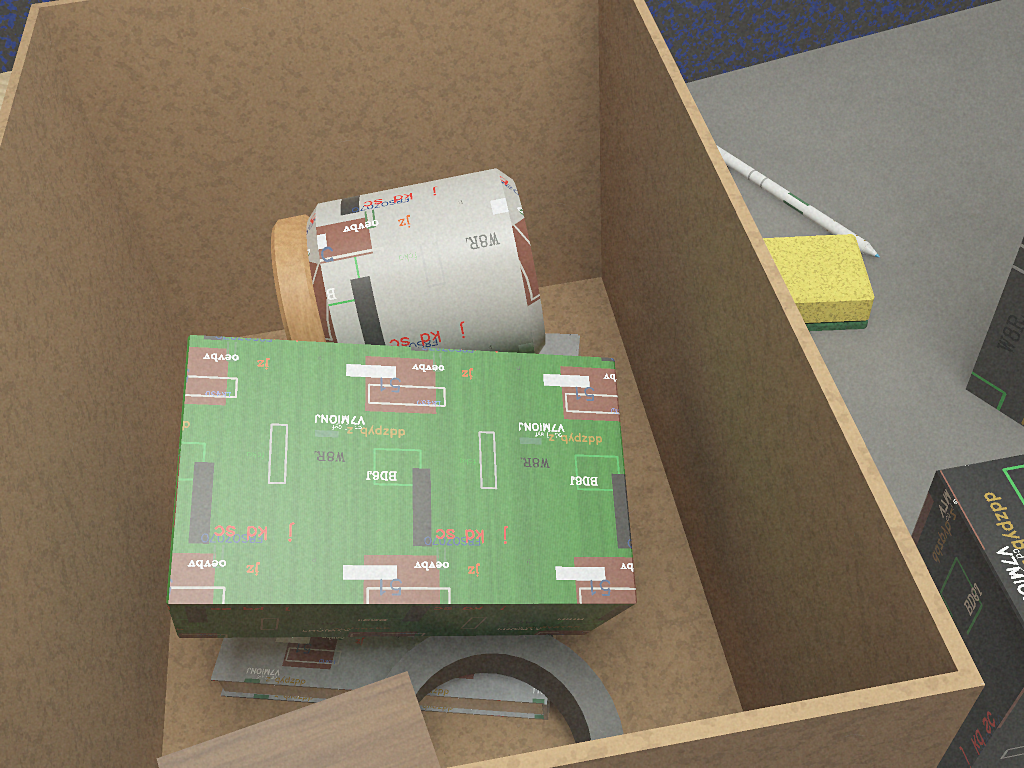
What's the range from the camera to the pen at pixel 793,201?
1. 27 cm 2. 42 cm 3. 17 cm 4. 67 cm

4

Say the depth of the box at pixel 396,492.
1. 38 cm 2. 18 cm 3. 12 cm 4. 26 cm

1

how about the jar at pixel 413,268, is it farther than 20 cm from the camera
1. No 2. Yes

2

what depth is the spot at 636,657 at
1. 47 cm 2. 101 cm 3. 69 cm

1

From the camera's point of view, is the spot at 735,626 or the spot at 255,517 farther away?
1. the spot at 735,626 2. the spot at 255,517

1

